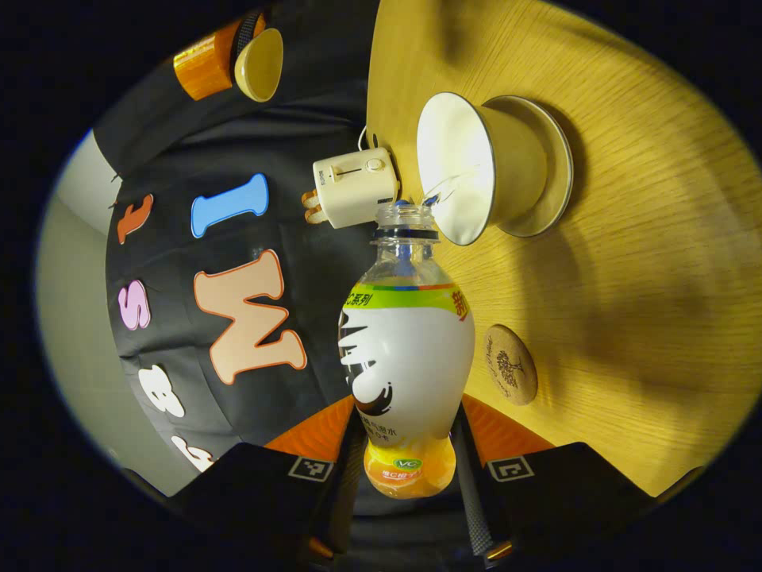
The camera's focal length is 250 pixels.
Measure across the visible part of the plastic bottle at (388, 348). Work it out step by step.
Actual size ≈ 5.5 cm
Endpoints: (338, 342), (472, 358)
Apparent size = √((472 − 338)² + (358 − 342)²) = 135 px
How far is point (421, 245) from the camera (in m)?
0.10
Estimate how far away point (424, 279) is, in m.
0.10
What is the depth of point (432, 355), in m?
0.09
